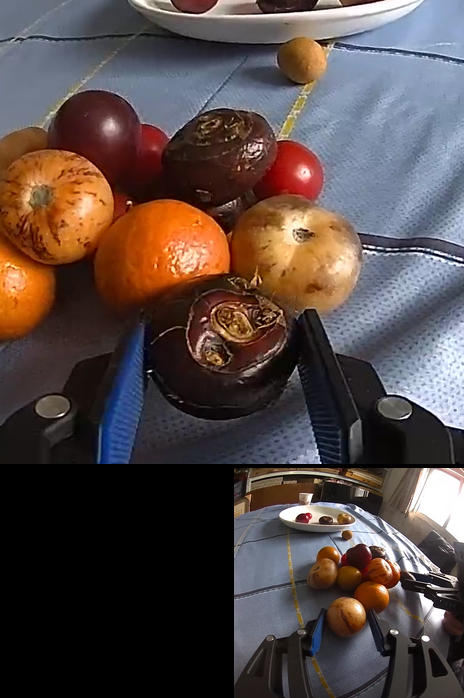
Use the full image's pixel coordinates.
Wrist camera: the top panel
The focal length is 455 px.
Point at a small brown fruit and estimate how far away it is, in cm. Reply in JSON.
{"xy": [302, 60], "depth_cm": 24.5}
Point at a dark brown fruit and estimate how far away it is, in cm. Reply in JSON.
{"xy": [223, 346], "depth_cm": 10.7}
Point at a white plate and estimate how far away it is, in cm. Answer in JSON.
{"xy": [283, 26], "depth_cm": 25.6}
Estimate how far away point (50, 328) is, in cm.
16.1
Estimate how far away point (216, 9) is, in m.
0.35
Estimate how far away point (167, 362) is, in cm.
10.7
